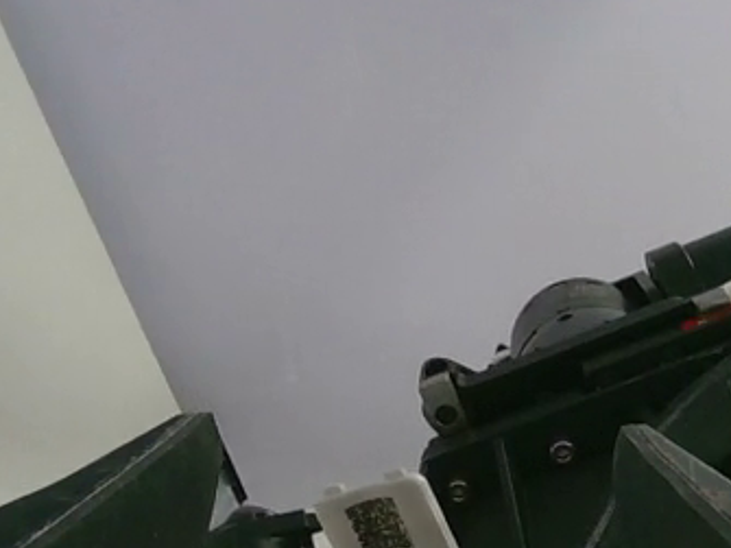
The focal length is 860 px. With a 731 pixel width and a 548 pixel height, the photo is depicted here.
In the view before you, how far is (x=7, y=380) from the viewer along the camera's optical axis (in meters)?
0.573

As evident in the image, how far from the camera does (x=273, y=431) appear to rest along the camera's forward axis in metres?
0.848

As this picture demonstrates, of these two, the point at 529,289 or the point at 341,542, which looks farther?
the point at 529,289

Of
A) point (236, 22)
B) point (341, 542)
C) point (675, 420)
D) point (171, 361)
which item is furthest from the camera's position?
point (171, 361)

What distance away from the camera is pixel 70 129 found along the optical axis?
2.664ft

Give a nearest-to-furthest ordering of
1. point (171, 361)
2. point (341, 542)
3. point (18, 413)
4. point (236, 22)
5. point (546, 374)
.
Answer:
1. point (341, 542)
2. point (546, 374)
3. point (18, 413)
4. point (236, 22)
5. point (171, 361)

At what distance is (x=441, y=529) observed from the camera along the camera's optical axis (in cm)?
14.4

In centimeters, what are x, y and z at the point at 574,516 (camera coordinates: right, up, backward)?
(4.9, -5.7, -19.6)

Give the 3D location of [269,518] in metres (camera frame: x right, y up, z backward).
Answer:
(-0.060, -0.153, -0.535)

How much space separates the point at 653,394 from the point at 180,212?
658 mm

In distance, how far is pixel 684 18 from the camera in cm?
76.5

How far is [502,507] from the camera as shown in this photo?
21.2 cm

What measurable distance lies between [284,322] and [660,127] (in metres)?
0.395

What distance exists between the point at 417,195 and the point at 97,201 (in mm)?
296

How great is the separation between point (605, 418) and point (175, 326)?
665 mm

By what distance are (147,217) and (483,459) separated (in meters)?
0.649

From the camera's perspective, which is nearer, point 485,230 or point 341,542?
point 341,542

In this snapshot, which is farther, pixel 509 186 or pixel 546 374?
pixel 509 186

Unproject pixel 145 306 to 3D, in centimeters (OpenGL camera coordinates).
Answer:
(-20.7, -3.2, -83.3)

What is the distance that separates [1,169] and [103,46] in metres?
0.180

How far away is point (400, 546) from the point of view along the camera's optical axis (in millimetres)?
148

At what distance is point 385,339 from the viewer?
2.713 feet

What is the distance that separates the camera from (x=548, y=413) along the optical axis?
217 mm
